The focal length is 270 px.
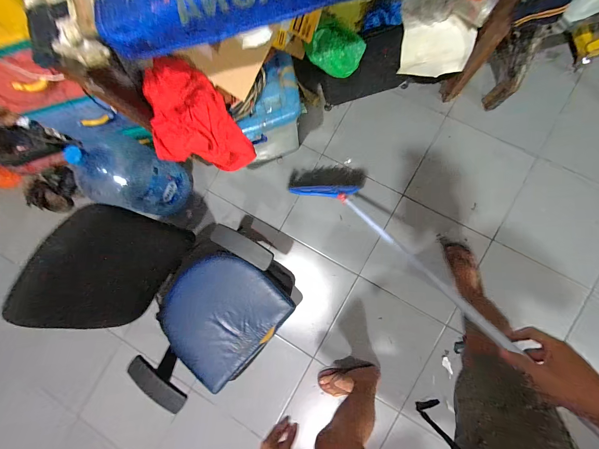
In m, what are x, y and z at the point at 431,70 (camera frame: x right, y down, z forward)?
(0.500, -0.581, 1.013)

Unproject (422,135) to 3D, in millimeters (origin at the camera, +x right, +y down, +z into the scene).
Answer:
(572, -414, 1250)

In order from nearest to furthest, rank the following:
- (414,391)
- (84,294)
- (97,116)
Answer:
(84,294)
(97,116)
(414,391)

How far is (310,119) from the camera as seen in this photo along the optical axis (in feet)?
4.274

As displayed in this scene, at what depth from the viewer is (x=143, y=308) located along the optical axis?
1111 mm

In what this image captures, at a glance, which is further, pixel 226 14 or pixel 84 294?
pixel 84 294

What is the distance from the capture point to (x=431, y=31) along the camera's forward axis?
0.885 meters

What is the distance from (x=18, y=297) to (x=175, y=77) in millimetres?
747

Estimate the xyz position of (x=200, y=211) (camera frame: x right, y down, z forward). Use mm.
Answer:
(-487, -67, 1321)

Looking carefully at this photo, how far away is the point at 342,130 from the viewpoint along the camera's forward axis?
4.113 ft

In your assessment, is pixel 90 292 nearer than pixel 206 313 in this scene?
Yes

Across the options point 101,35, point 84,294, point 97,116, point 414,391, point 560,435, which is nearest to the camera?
point 560,435

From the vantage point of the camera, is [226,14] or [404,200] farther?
[404,200]

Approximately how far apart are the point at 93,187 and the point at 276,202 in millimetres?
695

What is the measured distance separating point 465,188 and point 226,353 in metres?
1.219

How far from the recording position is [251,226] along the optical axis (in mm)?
1244

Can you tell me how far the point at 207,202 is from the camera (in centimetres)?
131.9

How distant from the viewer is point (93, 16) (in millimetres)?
535

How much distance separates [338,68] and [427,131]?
0.564m

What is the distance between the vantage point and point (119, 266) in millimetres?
980

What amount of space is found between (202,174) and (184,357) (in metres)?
0.821

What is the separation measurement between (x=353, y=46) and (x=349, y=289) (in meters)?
0.913

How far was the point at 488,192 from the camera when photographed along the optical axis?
44.20 inches
